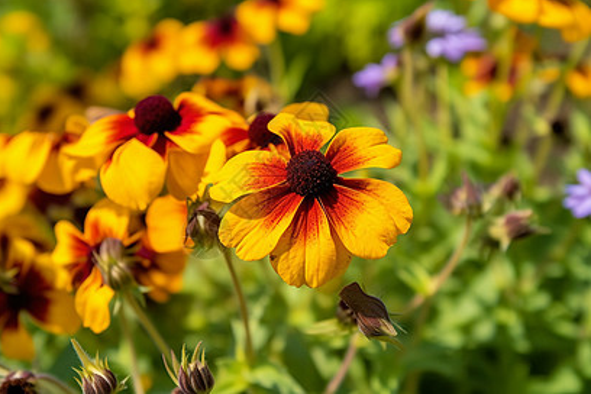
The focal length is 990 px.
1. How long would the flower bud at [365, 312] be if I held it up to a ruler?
Around 0.8 inches.
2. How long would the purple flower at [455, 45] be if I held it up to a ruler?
Around 1.1 inches.
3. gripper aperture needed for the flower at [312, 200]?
Around 1.9 inches.
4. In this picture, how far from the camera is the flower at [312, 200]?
Around 11.2 inches.
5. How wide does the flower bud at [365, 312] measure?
Around 0.4 inches.
